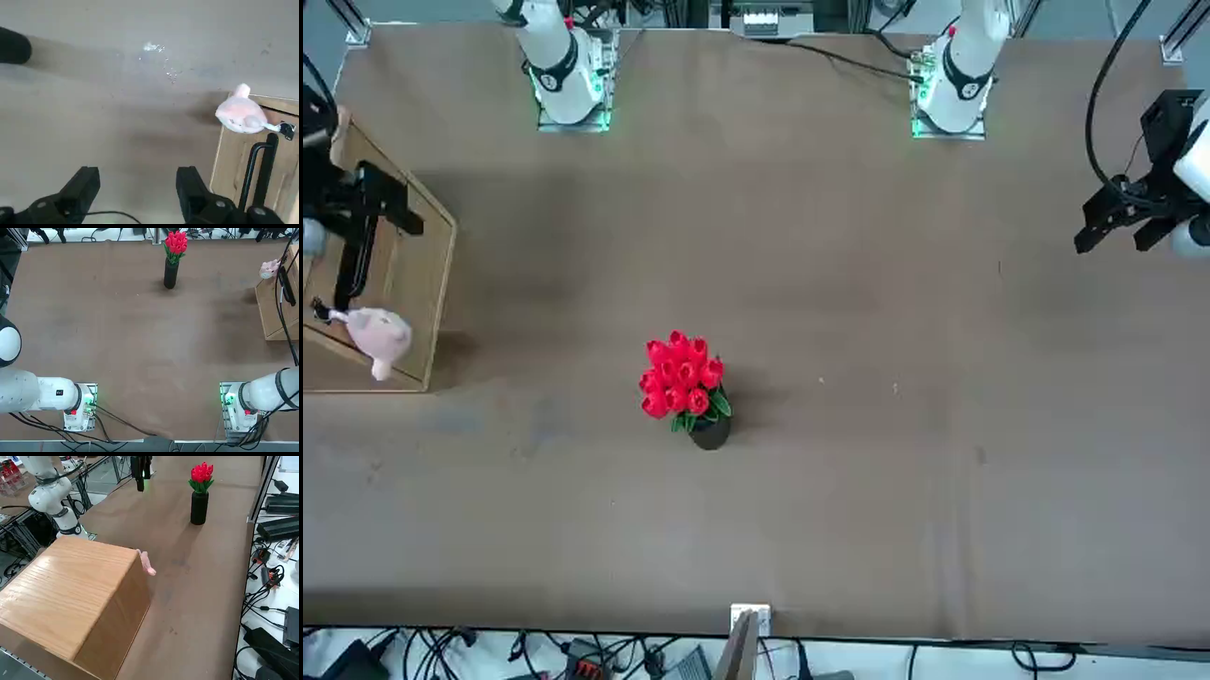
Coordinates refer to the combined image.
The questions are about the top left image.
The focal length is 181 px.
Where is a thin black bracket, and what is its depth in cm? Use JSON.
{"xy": [268, 166], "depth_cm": 33.0}
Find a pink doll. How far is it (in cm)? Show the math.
Pixel: (241, 114)
Endpoints: (231, 130), (260, 107)
Size in the image = √((260 - 231)² + (130 - 107)²) = 37 px
Real size ≈ 6.6 cm
Distance from the camera = focal length × real size / size in the image = 181 × 6.6 / 37 = 32.3 cm
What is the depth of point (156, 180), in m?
0.628
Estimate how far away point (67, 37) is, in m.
0.547
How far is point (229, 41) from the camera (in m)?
0.530
